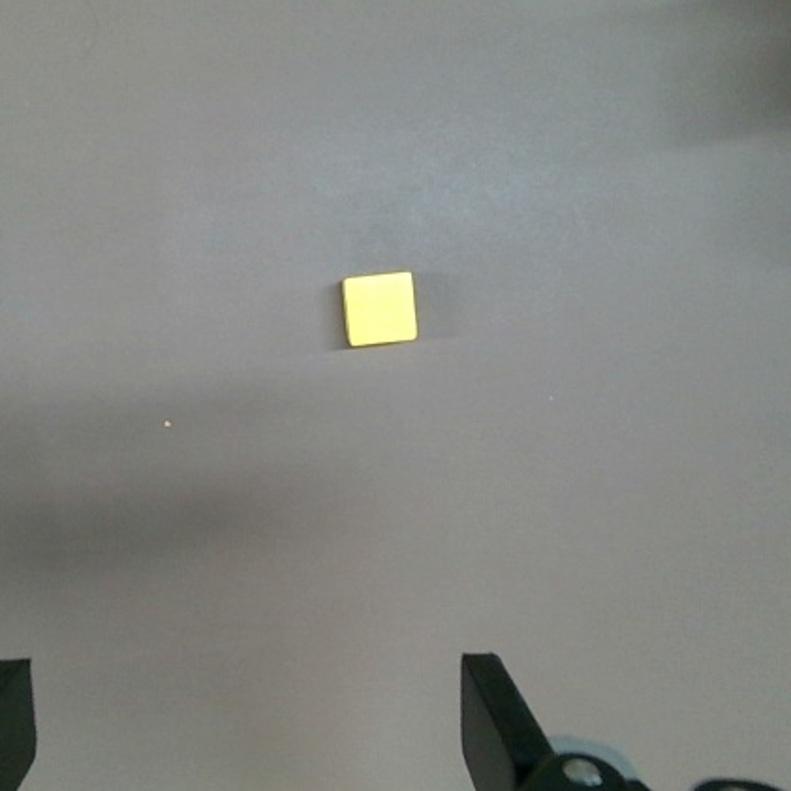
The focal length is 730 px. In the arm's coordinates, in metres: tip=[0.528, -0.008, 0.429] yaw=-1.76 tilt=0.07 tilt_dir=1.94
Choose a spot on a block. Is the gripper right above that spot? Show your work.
Block: pixel (378, 309)
Going straight down, the gripper lands at: (306, 399)
Error right in the image ≈ 0.054 m
Error up in the image ≈ 0.073 m
Image right, in the arm's axes = (cos(yaw), sin(yaw)) = (cos(-1.76), sin(-1.76)) = (-0.188, -0.982)
Image up, in the arm's axes = (-sin(yaw), cos(yaw)) = (0.982, -0.188)
Move = error right * image right + error up * image up = 0.054 * (-0.188, -0.982) + 0.073 * (0.982, -0.188) = (0.062, -0.067) m
Target = tip + move = (0.528, -0.008) + (0.062, -0.067) = (0.590, -0.075) m
Length of the move = sqrt(0.062^2 + (-0.067)^2) = 0.091 m
Lined up (within 0.02 m)? 0.091 >= 0.02, so no
